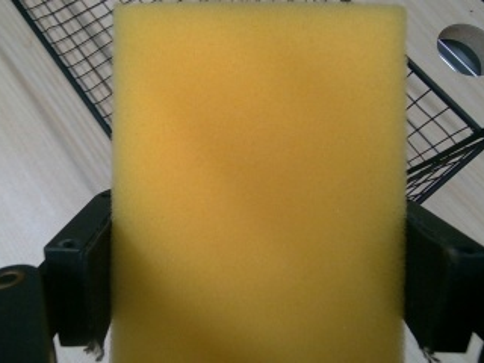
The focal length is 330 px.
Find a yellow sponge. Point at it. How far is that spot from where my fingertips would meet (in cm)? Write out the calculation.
Where the fingertips would meet: pixel (241, 200), depth ≈ 11.2 cm
Yellow sponge: pixel (259, 206), depth ≈ 7.2 cm
Forward = object depth - fingertip depth = 7.2 - 11.2 = -4.0 cm
Right of the fingertips ≈ 0.1 cm
Down from the fingertips ≈ -0.1 cm
Straight-line distance = √(forward² + right² + down²) = √((-4.0)² + 0.1² + (-0.1)²) = 4.0 cm
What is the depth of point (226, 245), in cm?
7.2
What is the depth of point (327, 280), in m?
0.072
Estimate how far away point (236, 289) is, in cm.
7.2
